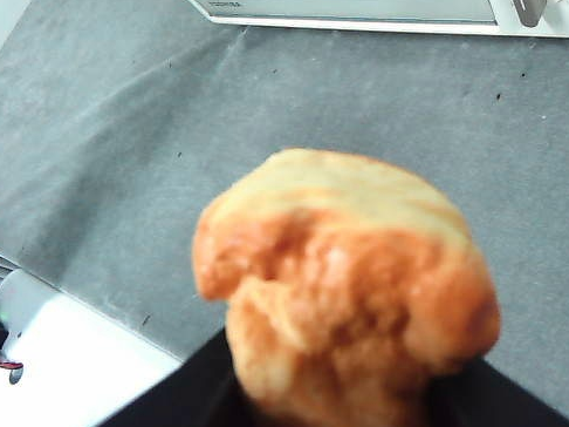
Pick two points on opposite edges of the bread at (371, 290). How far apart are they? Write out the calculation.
Real size ≈ 4.2 cm
Edge pixels: (232, 354), (475, 243)
Size in pixels = √((475 - 232)² + (354 - 243)²) = 267 px
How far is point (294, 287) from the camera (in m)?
0.07
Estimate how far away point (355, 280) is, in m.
0.07
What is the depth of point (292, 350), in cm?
7.4
